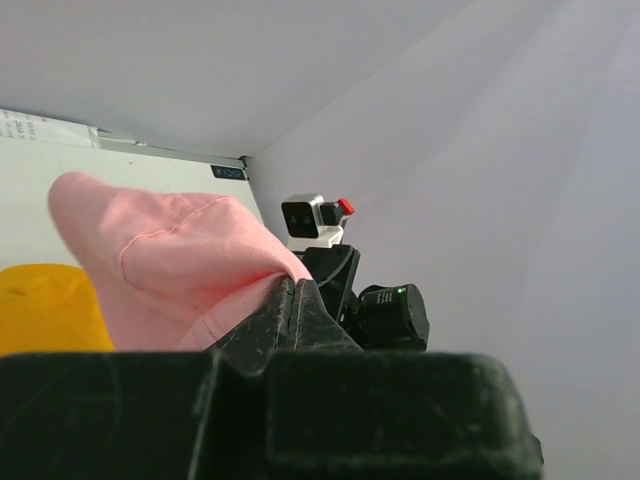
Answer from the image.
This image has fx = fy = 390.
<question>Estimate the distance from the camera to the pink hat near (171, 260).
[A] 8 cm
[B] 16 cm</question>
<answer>[B]</answer>
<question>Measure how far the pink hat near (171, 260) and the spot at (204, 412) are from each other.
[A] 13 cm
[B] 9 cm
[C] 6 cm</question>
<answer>[A]</answer>
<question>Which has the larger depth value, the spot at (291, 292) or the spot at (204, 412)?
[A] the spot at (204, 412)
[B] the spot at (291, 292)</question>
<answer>[B]</answer>
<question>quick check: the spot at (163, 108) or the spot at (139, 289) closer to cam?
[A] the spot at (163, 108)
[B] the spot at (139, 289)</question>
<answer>[B]</answer>
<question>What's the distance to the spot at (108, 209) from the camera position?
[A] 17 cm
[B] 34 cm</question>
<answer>[A]</answer>
